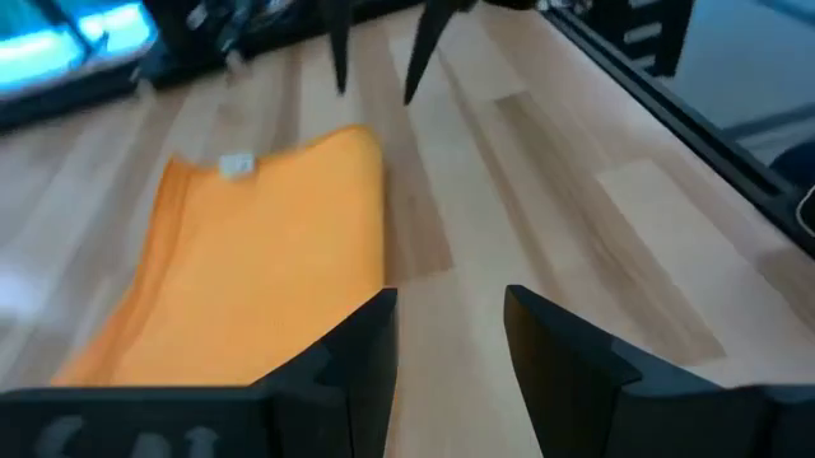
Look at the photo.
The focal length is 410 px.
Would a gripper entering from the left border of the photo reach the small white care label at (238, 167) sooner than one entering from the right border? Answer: yes
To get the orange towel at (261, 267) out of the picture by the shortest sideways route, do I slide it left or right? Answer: left
